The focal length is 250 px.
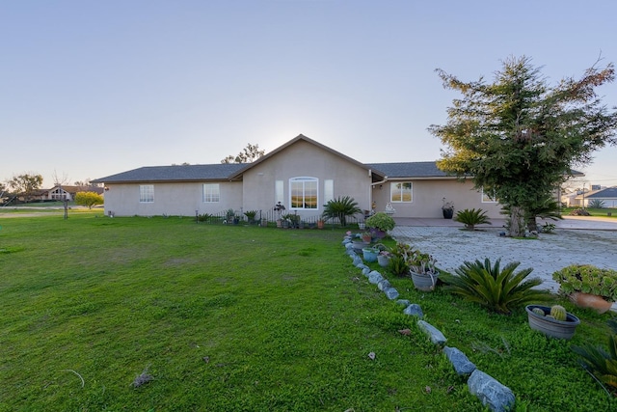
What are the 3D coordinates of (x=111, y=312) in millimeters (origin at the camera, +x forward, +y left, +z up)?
(3428, 2738, -1473)

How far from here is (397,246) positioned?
209 inches

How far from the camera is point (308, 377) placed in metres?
2.16

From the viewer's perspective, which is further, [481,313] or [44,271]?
[44,271]

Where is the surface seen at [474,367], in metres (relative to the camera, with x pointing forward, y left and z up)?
(2.17, -1.46, -1.42)

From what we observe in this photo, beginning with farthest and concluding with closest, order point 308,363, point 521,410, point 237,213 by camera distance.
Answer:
1. point 237,213
2. point 308,363
3. point 521,410

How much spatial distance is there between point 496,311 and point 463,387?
1966 millimetres

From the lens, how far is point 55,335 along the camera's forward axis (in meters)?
2.83

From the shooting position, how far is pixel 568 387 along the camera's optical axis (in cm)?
203

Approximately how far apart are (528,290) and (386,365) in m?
2.64

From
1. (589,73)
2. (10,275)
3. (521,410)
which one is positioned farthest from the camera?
(589,73)

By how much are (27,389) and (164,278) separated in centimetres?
291

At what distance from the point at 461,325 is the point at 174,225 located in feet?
45.9

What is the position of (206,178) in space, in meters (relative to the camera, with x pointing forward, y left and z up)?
(17.06, 7.03, 1.87)

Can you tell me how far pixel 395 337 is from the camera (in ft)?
9.18

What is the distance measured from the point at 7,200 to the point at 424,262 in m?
67.3

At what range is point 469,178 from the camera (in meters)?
15.8

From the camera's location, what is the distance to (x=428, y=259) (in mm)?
4352

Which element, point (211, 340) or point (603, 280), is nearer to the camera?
point (211, 340)

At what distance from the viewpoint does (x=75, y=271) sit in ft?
17.4

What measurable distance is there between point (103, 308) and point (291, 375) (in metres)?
3.11

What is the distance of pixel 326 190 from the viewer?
13.4 meters

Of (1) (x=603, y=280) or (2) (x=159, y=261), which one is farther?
(2) (x=159, y=261)
